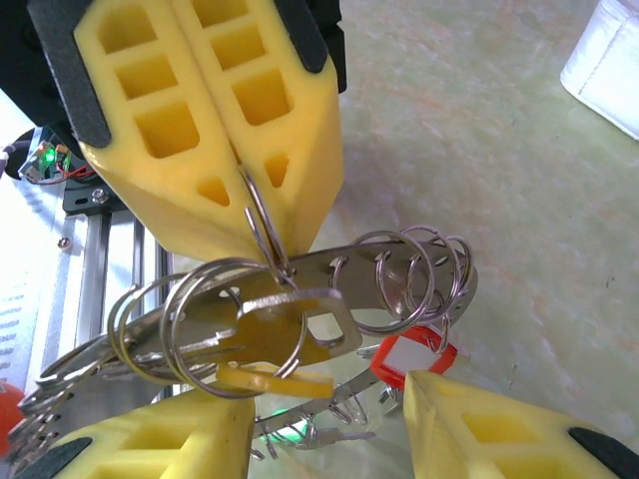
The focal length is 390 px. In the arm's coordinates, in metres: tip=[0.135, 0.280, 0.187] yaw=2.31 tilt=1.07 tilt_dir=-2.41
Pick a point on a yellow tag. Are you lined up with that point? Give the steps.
Yellow tag: at (254, 378)
Spot straight below the gripper: (329, 392)
Error right in the picture: about -0.015 m
Error up in the picture: about -0.004 m
Picture right, in the arm's axes = (cos(yaw), sin(yaw)) = (cos(2.31), sin(2.31)) = (-0.674, 0.739)
Picture up, in the arm's axes = (-sin(yaw), cos(yaw)) = (-0.739, -0.674)
Move = error right * picture right + error up * picture up = -0.015 * (-0.674, 0.739) + (-0.004) * (-0.739, -0.674) = (0.013, -0.008) m
Target = tip + move = (0.135, 0.280) + (0.013, -0.008) = (0.148, 0.272) m
Length of the move = sqrt(0.013^2 + (-0.008)^2) = 0.015 m
Lined up (within 0.02 m)? 0.015 < 0.02, so yes
